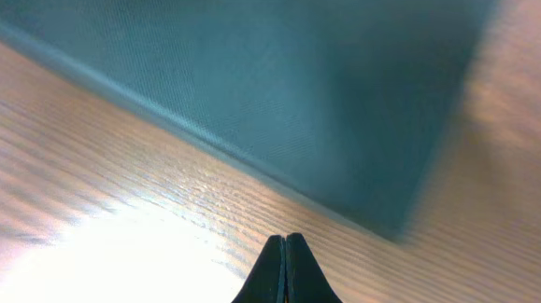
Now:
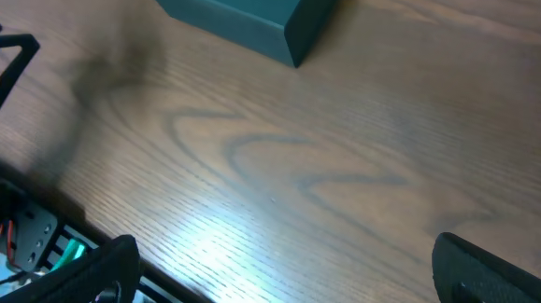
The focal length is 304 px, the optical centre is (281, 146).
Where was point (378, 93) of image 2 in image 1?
[473, 276]
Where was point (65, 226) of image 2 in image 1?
out of view
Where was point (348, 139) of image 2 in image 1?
out of view
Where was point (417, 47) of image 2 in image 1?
[522, 196]
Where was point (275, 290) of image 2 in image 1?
out of view
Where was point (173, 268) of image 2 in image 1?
out of view
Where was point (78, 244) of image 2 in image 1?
out of view
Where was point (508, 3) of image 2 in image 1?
out of view
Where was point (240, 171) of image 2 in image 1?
out of view
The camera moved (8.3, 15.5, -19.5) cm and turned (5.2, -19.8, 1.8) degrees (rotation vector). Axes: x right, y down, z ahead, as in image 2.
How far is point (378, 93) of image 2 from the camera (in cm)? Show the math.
In image 1: (473, 276)
Lens distortion: small
With the camera's turn undone = (473, 276) rotated by (-5.2, 19.8, -1.8) degrees = (699, 359)
Disparity in x = 699 - 378 = 321 px
Pixels from centre = 699 - 281 = 418 px
Depth = (focal length × move right - pixels from centre × move ahead) / disparity = (304 × 8.3 - 418 × (-19.5)) / 321 = (2523.2 - (-8151)) / 321 = 10674.2 / 321 = 33.3 cm
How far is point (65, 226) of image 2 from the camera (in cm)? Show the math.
In image 1: out of view, so can't triangulate
Depth ≈ 36.2 cm
